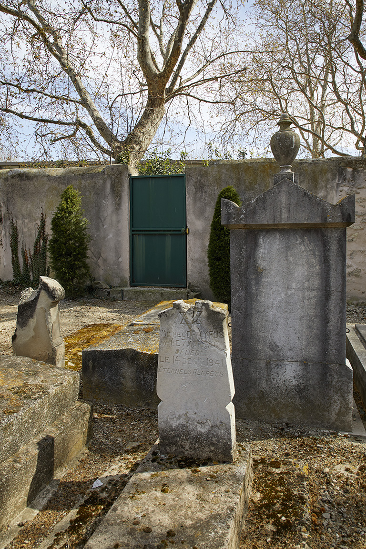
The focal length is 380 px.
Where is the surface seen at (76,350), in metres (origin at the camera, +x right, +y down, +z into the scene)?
(-1.28, 0.91, 4.57)

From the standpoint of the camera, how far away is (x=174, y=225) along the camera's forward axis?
26.1 feet

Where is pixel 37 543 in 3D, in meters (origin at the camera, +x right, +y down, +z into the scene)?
(-0.75, 1.39, 1.97)

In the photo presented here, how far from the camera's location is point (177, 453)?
2447 millimetres

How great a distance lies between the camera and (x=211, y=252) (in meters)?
7.14

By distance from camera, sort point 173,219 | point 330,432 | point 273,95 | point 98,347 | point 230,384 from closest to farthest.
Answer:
point 230,384 → point 330,432 → point 98,347 → point 173,219 → point 273,95

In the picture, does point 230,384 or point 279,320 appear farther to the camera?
point 279,320

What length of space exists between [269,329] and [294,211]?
96 centimetres

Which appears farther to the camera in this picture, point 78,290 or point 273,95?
point 273,95

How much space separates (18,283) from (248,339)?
7.41 meters

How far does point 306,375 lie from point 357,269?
4.68m

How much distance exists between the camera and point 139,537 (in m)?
1.72

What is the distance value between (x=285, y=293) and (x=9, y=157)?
11.5 m

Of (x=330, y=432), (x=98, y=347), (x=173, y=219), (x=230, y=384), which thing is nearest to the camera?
(x=230, y=384)

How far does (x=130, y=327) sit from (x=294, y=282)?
2077 mm

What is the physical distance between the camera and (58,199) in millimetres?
8734

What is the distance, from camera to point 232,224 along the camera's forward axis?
3059 mm

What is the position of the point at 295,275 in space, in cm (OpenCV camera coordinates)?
(89, 1, 305)

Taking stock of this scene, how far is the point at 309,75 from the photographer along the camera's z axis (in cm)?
1103

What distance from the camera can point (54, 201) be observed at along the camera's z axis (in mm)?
8781

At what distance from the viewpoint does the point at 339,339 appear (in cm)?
298

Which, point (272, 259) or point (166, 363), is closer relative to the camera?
point (166, 363)

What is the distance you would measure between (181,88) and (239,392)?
1118 cm
